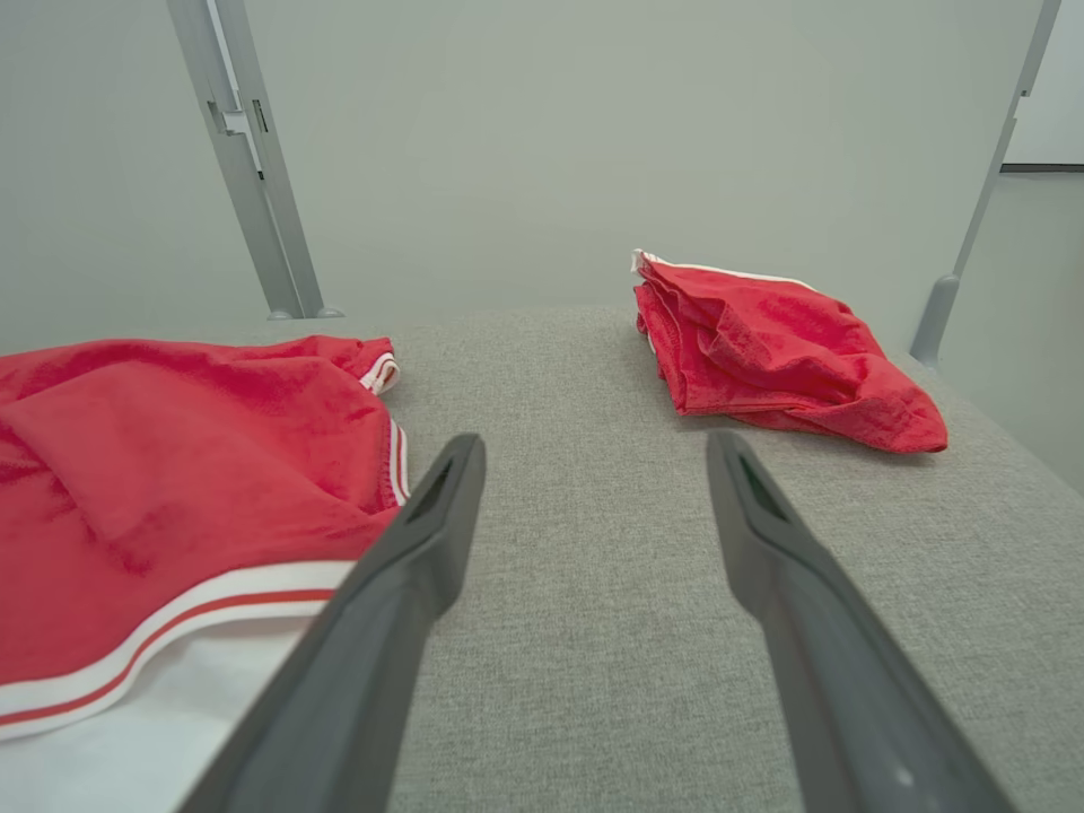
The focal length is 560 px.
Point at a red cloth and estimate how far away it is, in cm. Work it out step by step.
Pixel: (768, 353)
Edges: (639, 329), (909, 379)
Size in the image = √((909 - 639)² + (379 - 329)²) = 275 px
Real size ≈ 14.7 cm
Distance from the camera = focal length · real size / size in the image = 560 · 14.7 / 275 = 29.9 cm
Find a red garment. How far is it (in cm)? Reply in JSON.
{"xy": [110, 487], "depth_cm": 22.9}
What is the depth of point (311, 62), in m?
0.621
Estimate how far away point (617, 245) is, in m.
0.777
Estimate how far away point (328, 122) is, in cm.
65.7
